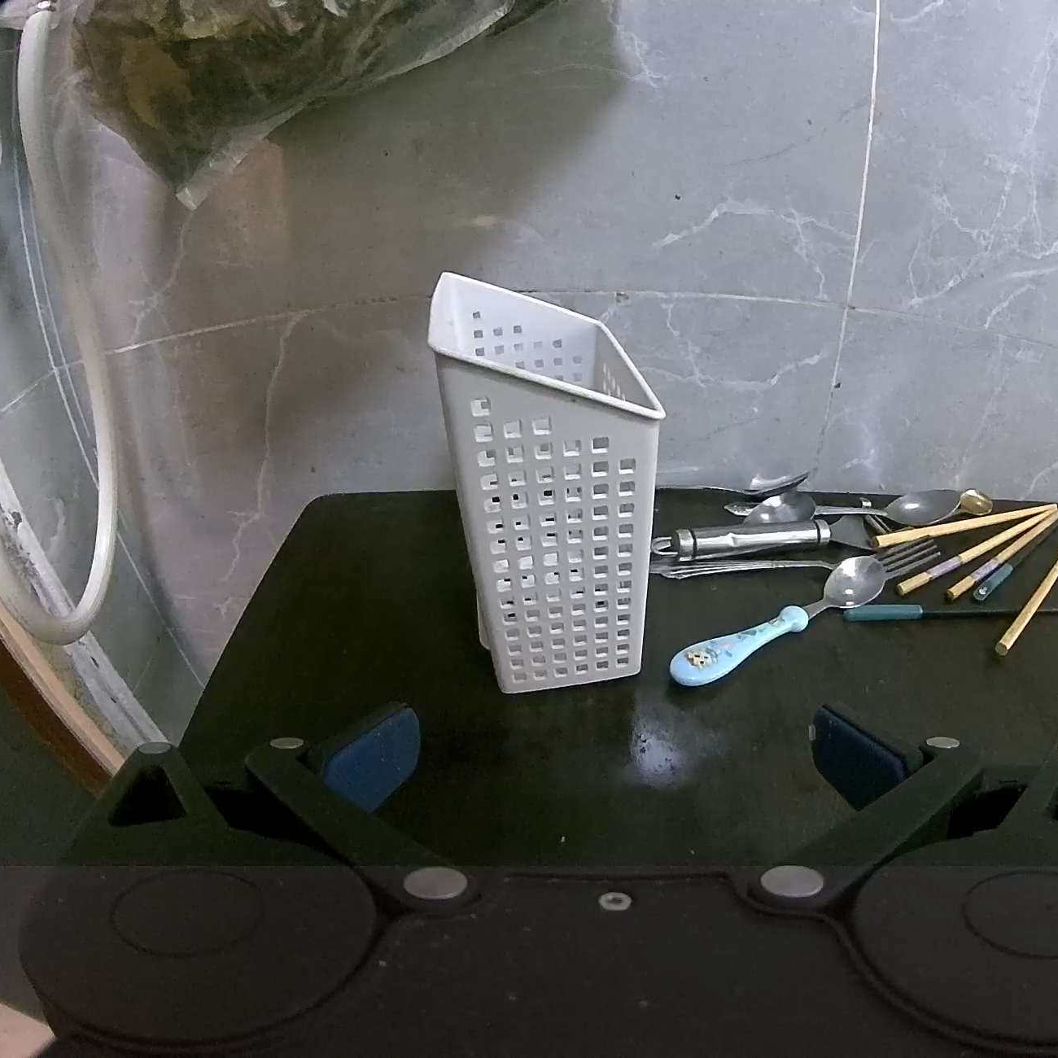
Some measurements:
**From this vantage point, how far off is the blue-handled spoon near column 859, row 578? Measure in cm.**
around 32.7 cm

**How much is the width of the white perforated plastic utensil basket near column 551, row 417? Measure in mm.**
around 69 mm

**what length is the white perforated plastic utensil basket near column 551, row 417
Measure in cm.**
around 18.1 cm

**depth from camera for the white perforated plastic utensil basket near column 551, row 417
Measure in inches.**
around 7.4 in

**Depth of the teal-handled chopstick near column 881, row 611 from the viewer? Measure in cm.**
around 31.3 cm

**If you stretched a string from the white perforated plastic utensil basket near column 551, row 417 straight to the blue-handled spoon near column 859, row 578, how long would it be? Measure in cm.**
around 22.0 cm

